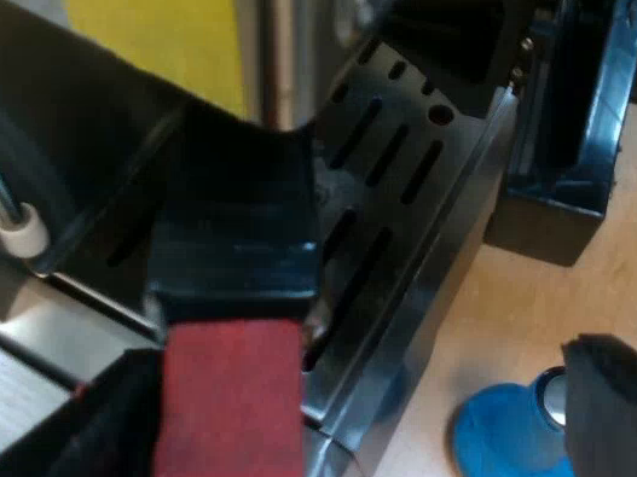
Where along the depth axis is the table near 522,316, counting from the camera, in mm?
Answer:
Measured from the camera, the table near 522,316 is 328 mm away.
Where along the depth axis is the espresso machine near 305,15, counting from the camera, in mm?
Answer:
Measured from the camera, the espresso machine near 305,15 is 77 mm away.
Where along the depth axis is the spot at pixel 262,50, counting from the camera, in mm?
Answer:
Measured from the camera, the spot at pixel 262,50 is 79 mm away.
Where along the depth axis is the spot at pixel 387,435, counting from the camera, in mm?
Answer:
Measured from the camera, the spot at pixel 387,435 is 270 mm away.
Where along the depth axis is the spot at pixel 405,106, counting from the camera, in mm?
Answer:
Measured from the camera, the spot at pixel 405,106 is 307 mm away.
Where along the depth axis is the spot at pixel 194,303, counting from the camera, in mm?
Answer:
Measured from the camera, the spot at pixel 194,303 is 101 mm away.
